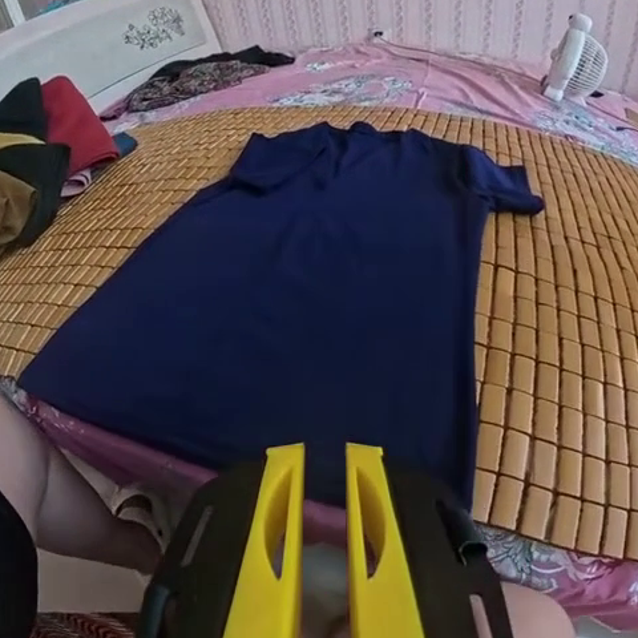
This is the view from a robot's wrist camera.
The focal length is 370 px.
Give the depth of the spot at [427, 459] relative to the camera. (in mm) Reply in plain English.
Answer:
The camera's distance to the spot at [427, 459] comes out to 245 mm.
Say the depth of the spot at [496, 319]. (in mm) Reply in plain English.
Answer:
Looking through the camera, the spot at [496, 319] is about 330 mm away.
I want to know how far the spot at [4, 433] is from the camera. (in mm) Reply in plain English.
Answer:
The estimated depth of the spot at [4, 433] from the camera is 337 mm.
